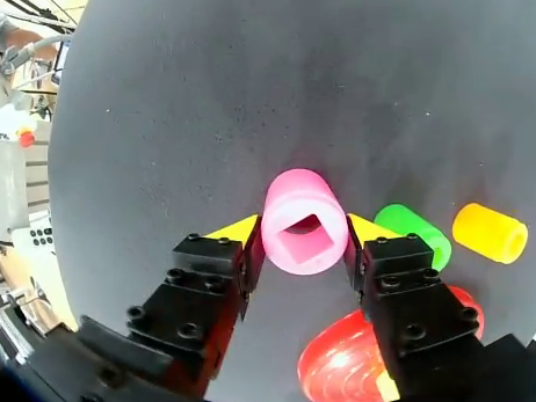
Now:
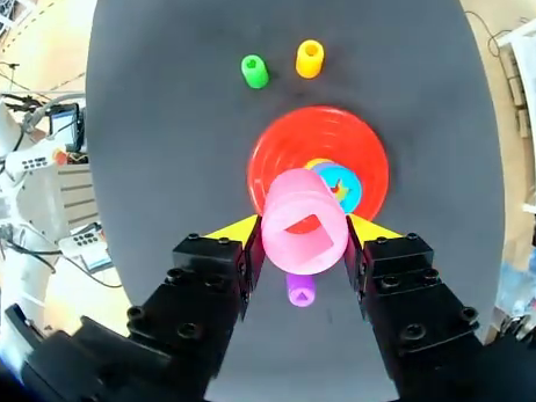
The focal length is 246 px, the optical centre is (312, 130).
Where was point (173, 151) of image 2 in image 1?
hidden
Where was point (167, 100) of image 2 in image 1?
[187, 183]
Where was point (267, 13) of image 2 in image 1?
[451, 85]
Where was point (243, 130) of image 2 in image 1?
[329, 300]
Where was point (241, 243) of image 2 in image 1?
on the gripper
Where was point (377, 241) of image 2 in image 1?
on the gripper
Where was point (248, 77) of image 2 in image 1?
hidden
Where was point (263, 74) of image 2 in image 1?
hidden
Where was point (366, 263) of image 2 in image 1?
on the gripper
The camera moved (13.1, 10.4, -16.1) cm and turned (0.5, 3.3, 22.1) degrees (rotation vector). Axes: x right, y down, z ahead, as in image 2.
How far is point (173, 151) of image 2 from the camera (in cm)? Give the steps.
Same point in image 1: hidden, so can't triangulate
Depth ≈ 28.8 cm
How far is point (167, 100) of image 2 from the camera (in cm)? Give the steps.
Same point in image 1: (187, 183)
Lens distortion: too large to triangulate
Depth ≈ 29.3 cm
